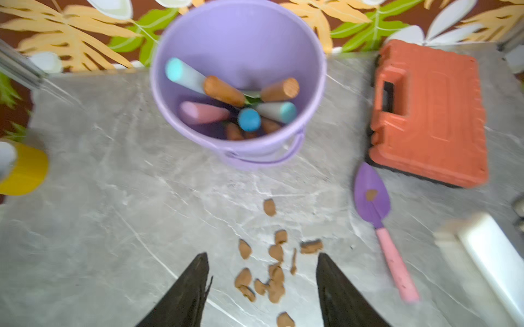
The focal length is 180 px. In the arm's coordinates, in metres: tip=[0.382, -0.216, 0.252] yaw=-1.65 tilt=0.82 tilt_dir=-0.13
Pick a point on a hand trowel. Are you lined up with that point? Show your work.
Hand trowel: pixel (379, 215)
Spot straight below the gripper: (253, 242)
Error right in the image ≈ 0.232 m
Error up in the image ≈ 0.044 m
Image right, in the arm's axes = (cos(yaw), sin(yaw)) = (cos(-1.65), sin(-1.65)) = (-0.079, -0.997)
Image up, in the arm's axes = (-sin(yaw), cos(yaw)) = (0.997, -0.079)
Move = error right × image right + error up × image up = 0.232 × (-0.079, -0.997) + 0.044 × (0.997, -0.079) = (0.026, -0.235) m
New position = tip + move = (0.382, -0.216) + (0.026, -0.235) = (0.408, -0.451) m
Length of the move = √(0.026² + (-0.235)²) = 0.236 m
Lined up (within 0.02 m)? 0.236 ≥ 0.02, so no
